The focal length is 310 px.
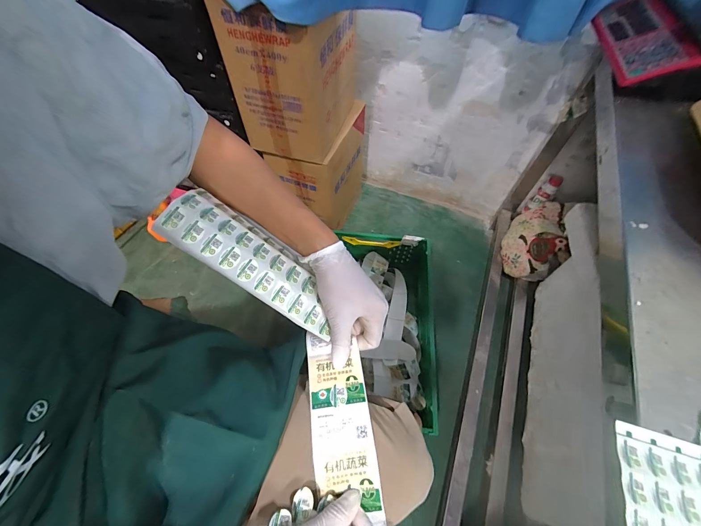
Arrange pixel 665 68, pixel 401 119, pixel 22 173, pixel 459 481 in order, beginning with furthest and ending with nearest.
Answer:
pixel 401 119 > pixel 459 481 > pixel 665 68 > pixel 22 173

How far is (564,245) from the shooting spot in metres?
0.99

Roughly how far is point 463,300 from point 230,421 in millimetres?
1094

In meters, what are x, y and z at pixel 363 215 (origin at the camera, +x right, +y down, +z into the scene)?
(0.060, -0.215, 1.400)

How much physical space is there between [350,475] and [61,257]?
287mm

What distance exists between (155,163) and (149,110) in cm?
4.1

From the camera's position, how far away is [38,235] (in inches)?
7.54

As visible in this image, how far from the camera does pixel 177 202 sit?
0.981 feet

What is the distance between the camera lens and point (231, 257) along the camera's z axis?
310 mm

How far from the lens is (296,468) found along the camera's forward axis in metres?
0.28

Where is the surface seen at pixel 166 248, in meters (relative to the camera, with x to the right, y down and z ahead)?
(-0.735, -0.060, 1.235)

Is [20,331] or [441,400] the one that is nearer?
[20,331]

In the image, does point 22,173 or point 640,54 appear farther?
point 640,54

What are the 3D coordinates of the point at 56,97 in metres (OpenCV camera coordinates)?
(-0.177, -0.099, 0.186)

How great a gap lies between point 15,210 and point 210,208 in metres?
0.15

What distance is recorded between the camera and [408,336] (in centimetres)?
102.6

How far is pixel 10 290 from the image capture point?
173 mm

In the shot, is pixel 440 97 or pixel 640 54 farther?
pixel 440 97

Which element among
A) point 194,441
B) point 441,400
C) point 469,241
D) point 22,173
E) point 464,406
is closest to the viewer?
point 22,173

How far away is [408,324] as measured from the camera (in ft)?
3.39

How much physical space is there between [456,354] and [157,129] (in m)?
1.15

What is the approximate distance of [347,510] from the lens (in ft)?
0.85

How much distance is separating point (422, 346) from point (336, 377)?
724mm
